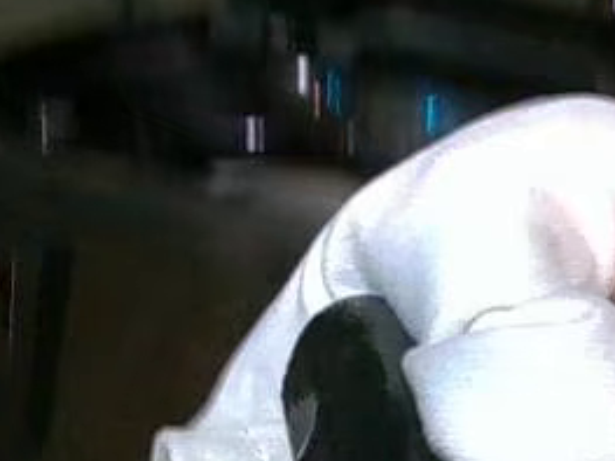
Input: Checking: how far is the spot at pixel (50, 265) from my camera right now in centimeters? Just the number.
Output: 47.0
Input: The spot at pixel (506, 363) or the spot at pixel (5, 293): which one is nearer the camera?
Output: spot at pixel (506, 363)
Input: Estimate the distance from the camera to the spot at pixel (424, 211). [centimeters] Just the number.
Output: 8.7
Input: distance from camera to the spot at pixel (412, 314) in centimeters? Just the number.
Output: 8.1
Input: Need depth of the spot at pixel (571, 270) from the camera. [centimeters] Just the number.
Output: 7.8
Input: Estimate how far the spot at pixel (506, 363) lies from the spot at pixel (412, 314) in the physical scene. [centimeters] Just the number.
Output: 1.7
